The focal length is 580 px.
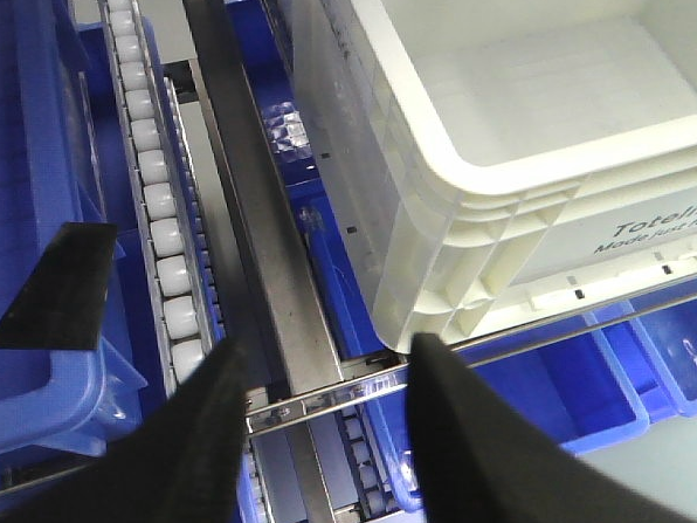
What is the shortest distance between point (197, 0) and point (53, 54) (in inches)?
10.22

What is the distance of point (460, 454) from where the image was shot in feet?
0.26

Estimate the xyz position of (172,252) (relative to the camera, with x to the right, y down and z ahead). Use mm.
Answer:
(-141, -7, 459)

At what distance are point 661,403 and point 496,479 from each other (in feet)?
3.03

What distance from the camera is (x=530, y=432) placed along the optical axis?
0.08m

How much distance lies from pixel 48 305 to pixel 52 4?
9.46 inches

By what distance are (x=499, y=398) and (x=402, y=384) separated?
341 millimetres

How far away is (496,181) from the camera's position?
22.8cm

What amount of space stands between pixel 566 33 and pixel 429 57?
0.14 meters

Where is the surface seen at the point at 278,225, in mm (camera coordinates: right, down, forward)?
(-52, -27, 430)

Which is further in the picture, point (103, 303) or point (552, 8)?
point (552, 8)

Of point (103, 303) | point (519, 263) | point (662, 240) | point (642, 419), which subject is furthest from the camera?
point (642, 419)

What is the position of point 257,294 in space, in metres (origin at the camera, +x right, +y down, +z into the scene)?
(-0.066, 0.024, 0.421)

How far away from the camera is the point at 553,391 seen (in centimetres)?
92.1

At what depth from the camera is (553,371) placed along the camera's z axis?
2.987ft

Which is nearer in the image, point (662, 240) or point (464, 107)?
point (662, 240)

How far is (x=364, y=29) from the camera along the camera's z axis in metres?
0.27

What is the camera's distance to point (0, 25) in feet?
1.71

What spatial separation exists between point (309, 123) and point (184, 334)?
0.21 m

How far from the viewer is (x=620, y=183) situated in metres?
0.26

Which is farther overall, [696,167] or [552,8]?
[552,8]

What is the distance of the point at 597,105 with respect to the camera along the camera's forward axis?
0.54m

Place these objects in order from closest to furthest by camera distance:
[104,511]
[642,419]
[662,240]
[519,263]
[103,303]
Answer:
1. [104,511]
2. [103,303]
3. [519,263]
4. [662,240]
5. [642,419]
